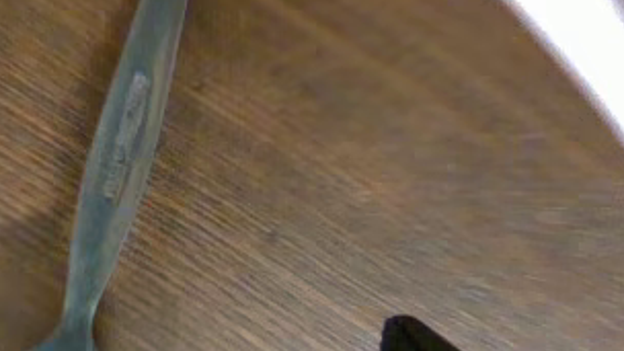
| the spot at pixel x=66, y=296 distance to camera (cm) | 13.6 |
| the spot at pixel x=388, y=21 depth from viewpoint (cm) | 13.9 |
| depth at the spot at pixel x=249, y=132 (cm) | 13.8 |
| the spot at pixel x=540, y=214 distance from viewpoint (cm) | 15.1 |
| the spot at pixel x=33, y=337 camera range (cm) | 13.7 |
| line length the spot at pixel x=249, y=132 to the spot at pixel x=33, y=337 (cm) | 6.4 |
